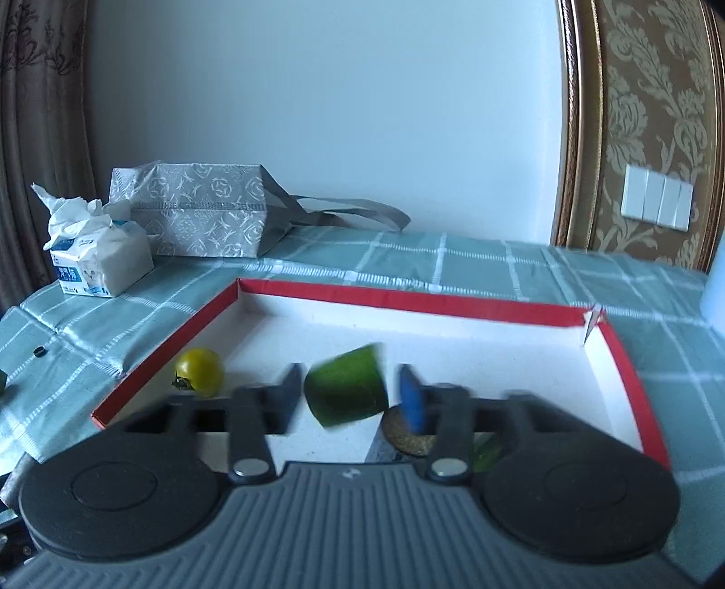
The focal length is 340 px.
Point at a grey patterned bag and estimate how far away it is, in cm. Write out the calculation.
Location: (195, 209)
Opposite edges: (258, 255), (261, 165)
Size in the image = √((261 − 258)² + (255 − 165)²) = 90 px
True size ≈ 10.7 cm
Distance from the camera = focal length × true size / size in the image = 340 × 10.7 / 90 = 40.4 cm
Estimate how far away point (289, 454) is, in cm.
17.0
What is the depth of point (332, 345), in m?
0.256
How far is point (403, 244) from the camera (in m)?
0.443
